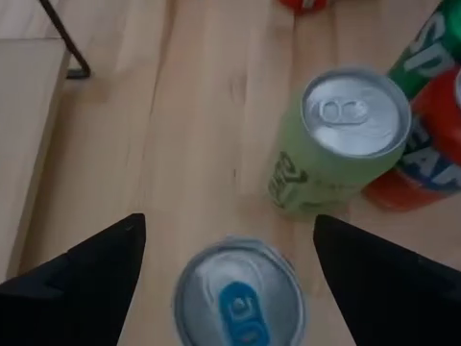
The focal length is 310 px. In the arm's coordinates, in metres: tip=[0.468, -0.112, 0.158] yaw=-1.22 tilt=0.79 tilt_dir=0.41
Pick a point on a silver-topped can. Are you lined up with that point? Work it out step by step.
Silver-topped can: pixel (237, 302)
Spot straight below the gripper: (232, 243)
Error right in the image: about 0.001 m
Error up in the image: about -0.023 m
Image right, in the arm's axes = (cos(yaw), sin(yaw)) = (cos(-1.22), sin(-1.22)) = (0.344, -0.939)
Image up, in the arm's axes = (-sin(yaw), cos(yaw)) = (0.939, 0.344)
Move = error right * image right + error up * image up = 0.001 * (0.344, -0.939) + (-0.023) * (0.939, 0.344) = (-0.021, -0.009) m
New position = tip + move = (0.468, -0.112) + (-0.021, -0.009) = (0.447, -0.121) m
Distance to move = sqrt((-0.021)^2 + (-0.009)^2) = 0.023 m
Lined up (within 0.02 m)? 0.023 >= 0.02, so no
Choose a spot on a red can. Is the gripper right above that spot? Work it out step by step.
Red can: pixel (455, 157)
Spot straight below the gripper: (232, 243)
Error right in the image: about 0.120 m
Error up in the image: about 0.049 m
Image right, in the arm's axes = (cos(yaw), sin(yaw)) = (cos(-1.22), sin(-1.22)) = (0.344, -0.939)
Image up, in the arm's axes = (-sin(yaw), cos(yaw)) = (0.939, 0.344)
Move = error right * image right + error up * image up = 0.120 * (0.344, -0.939) + 0.049 * (0.939, 0.344) = (0.087, -0.096) m
New position = tip + move = (0.468, -0.112) + (0.087, -0.096) = (0.555, -0.208) m
Distance to move = sqrt(0.087^2 + (-0.096)^2) = 0.130 m
Lined up (within 0.02 m)? 0.130 >= 0.02, so no
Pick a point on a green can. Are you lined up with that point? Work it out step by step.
Green can: pixel (347, 120)
Spot straight below the gripper: (232, 243)
Error right in the image: about 0.058 m
Error up in the image: about 0.061 m
Image right, in the arm's axes = (cos(yaw), sin(yaw)) = (cos(-1.22), sin(-1.22)) = (0.344, -0.939)
Image up, in the arm's axes = (-sin(yaw), cos(yaw)) = (0.939, 0.344)
Move = error right * image right + error up * image up = 0.058 * (0.344, -0.939) + 0.061 * (0.939, 0.344) = (0.077, -0.033) m
New position = tip + move = (0.468, -0.112) + (0.077, -0.033) = (0.545, -0.145) m
Distance to move = sqrt(0.077^2 + (-0.033)^2) = 0.084 m
Lined up (within 0.02 m)? 0.084 >= 0.02, so no
